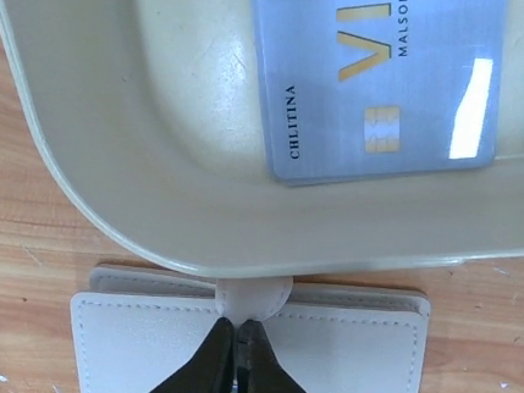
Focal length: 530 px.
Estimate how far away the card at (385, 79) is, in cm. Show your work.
Physical size ≈ 5.5 cm
Opposite edges: (259, 79), (498, 79)
Apparent size = 498 - 259 = 239 px
Distance from the camera = focal length × physical size / apparent size = 530 × 5.5 / 239 = 12.2 cm
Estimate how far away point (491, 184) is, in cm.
12.7
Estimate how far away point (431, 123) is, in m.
0.125
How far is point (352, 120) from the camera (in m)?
0.127
